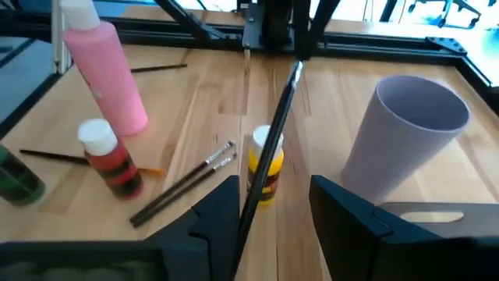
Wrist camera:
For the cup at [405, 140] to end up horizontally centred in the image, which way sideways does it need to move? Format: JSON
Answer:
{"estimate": "left"}
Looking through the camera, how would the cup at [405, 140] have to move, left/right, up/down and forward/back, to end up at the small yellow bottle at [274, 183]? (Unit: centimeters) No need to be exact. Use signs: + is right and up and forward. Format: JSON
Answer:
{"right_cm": -11, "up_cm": -4, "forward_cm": 5}
